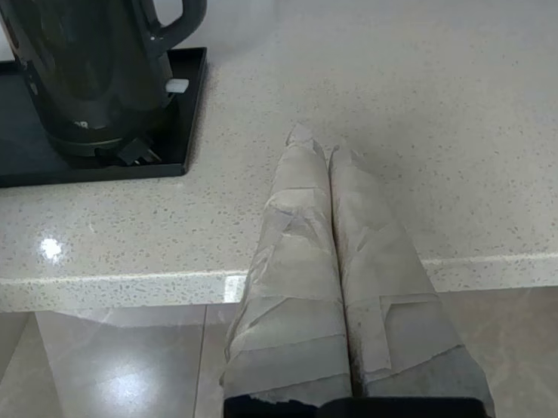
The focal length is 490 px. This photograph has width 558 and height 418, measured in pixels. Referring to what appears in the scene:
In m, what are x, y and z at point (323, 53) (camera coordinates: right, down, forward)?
(0.053, -0.185, 0.575)

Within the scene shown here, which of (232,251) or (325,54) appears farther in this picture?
(325,54)

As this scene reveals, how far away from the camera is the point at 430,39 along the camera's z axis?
58.8cm

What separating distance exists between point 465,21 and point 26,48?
512 millimetres

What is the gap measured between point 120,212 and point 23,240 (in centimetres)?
7.4

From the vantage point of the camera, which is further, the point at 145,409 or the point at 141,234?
the point at 145,409

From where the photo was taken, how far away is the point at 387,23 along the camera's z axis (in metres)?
0.63

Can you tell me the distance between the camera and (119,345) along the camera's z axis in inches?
52.18

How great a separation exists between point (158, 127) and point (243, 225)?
0.15 m

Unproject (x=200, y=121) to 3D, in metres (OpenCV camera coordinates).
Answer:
(-0.077, -0.087, 0.478)

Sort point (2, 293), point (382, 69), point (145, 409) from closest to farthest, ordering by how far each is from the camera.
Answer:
point (2, 293) < point (382, 69) < point (145, 409)

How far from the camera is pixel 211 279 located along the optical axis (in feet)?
1.17

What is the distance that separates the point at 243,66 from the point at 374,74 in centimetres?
14.9

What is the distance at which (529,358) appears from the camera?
122.5 cm

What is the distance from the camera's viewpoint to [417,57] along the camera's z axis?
1.836ft

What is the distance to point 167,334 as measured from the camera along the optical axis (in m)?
1.35

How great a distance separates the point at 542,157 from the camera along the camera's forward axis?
42.5 cm

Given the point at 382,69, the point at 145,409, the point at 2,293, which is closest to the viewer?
the point at 2,293

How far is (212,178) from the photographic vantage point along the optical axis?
0.42m

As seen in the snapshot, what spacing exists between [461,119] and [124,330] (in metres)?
1.15

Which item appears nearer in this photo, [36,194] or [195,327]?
[36,194]

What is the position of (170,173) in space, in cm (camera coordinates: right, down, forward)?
(-9.2, -3.1, 41.6)

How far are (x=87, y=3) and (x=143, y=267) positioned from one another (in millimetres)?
216
